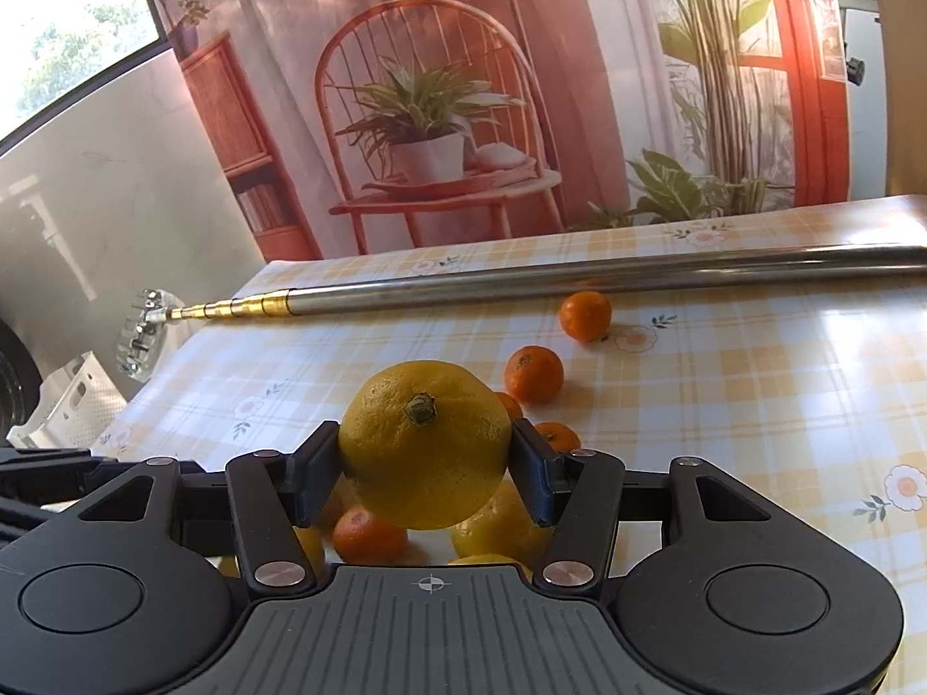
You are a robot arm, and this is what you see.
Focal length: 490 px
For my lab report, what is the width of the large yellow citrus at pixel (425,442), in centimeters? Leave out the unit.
4.5

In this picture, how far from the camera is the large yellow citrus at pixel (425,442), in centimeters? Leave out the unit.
11.6

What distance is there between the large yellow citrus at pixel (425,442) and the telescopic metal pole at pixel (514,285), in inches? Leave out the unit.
12.1

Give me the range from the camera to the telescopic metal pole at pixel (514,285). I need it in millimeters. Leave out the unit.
408

